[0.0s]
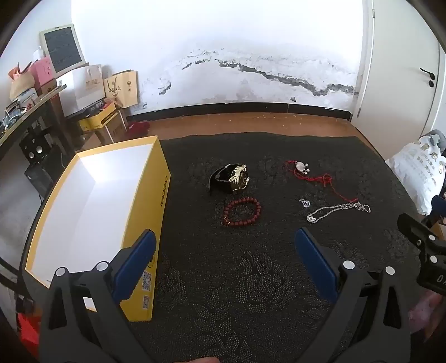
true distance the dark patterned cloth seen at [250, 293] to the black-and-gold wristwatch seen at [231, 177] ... 8.1 in
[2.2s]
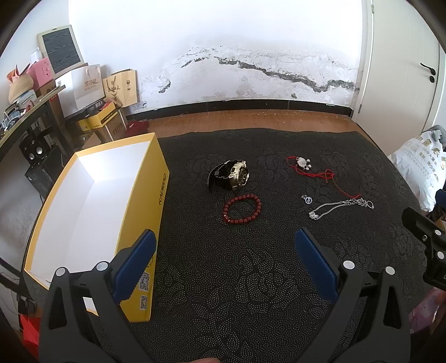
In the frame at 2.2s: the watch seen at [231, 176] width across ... 3.3 in
